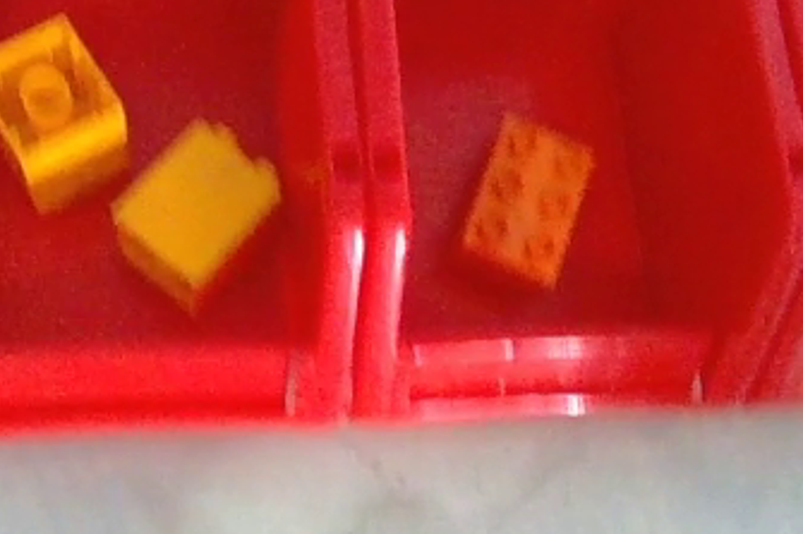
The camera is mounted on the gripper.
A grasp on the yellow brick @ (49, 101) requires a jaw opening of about 34 mm.
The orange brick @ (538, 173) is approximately 31 mm in width.
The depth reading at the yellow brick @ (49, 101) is 264 mm.
